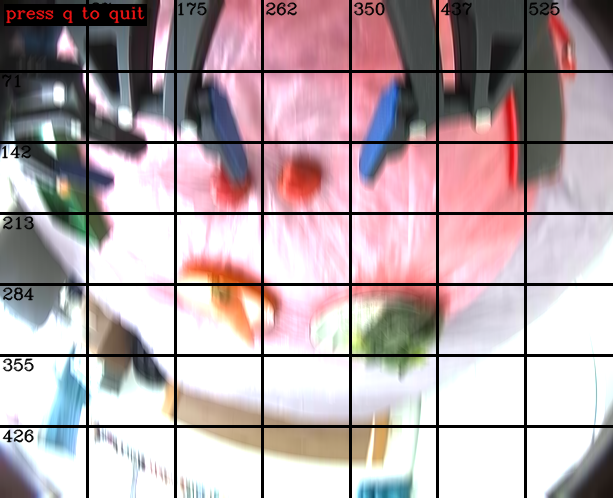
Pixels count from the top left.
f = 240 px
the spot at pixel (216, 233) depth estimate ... 24.2 centimetres
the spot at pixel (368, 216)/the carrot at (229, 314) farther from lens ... the carrot at (229, 314)
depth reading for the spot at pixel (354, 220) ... 19.6 centimetres
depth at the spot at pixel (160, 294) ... 38.6 centimetres
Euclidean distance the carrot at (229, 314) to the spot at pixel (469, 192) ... 32.3 centimetres
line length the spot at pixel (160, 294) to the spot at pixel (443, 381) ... 85.8 centimetres
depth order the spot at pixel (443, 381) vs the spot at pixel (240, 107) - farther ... the spot at pixel (443, 381)
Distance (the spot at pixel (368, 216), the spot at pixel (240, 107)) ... 13.1 centimetres
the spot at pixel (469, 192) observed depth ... 15.2 centimetres
